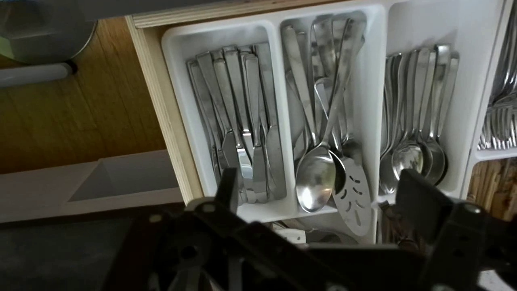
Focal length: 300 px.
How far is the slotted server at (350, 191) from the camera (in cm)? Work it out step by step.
Real size ~ 11.8 cm
Edges: (346, 157), (357, 235)
Size in the image = sqrt((357 - 346)**2 + (235 - 157)**2) = 79 px
Distance = focal length * real size / size in the image = 300 * 11.8 / 79 = 44.8 cm
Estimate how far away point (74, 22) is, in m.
1.04
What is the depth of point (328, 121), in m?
0.39
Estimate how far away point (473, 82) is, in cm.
35.7
